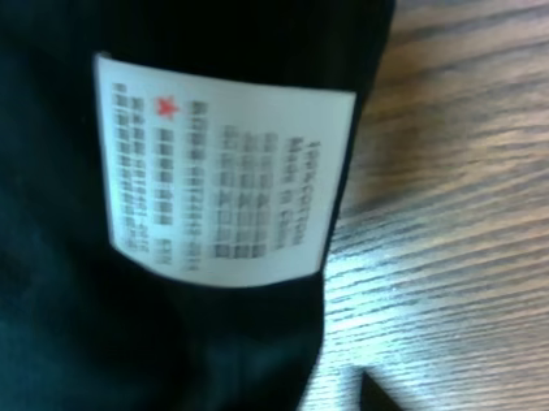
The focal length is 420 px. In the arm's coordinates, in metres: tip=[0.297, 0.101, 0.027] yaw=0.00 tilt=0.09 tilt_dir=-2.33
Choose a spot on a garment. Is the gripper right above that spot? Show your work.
Garment: at (53, 359)
Going straight down, the gripper lands at: (280, 303)
Offset right in the picture ≈ -0.071 m
Offset up in the picture ≈ -0.023 m
Picture right, in the arm's axes = (cos(yaw), sin(yaw)) = (cos(0.00), sin(0.00)) = (1.000, 0.000)
Picture up, in the arm's axes = (-sin(yaw), cos(yaw)) = (0.000, 1.000)
Move = offset right × picture right + offset up × picture up = -0.071 × (1.000, 0.000) + (-0.023) × (0.000, 1.000) = (-0.071, -0.023) m
Target = tip + move = (0.297, 0.101) + (-0.071, -0.023) = (0.226, 0.078) m
Distance to move = √((-0.071)² + (-0.023)²) = 0.075 m
Lined up (within 0.02 m)? 0.075 ≥ 0.02, so no
